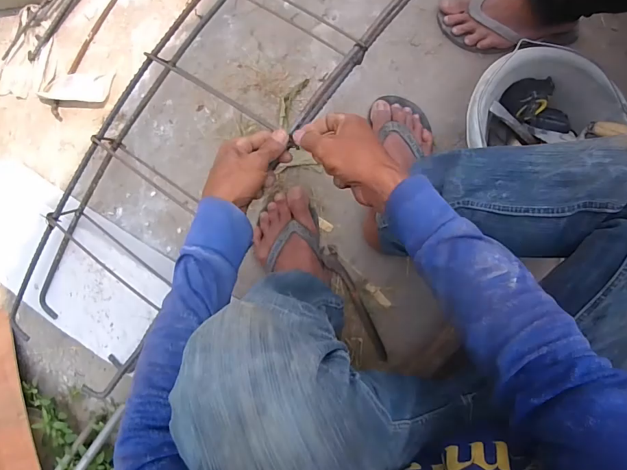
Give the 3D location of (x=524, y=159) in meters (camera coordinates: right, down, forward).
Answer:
(0.226, -0.085, 0.409)

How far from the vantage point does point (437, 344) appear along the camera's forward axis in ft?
1.933

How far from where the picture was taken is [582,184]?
0.330 m

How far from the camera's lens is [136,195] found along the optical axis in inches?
27.52

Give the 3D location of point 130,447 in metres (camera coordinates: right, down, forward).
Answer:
(-0.164, 0.185, 0.313)

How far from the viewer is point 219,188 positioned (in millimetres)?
438

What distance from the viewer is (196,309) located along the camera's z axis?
39.2 centimetres

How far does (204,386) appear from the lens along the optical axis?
0.225 m

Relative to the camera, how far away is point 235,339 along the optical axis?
24.9cm

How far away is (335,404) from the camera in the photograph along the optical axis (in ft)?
0.715

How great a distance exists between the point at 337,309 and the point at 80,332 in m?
0.448

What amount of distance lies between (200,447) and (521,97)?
578 mm

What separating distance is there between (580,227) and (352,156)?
0.234m

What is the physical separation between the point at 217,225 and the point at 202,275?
2.13 inches

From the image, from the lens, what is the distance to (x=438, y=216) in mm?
366

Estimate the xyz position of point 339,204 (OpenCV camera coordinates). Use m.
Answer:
(0.042, -0.049, 0.689)
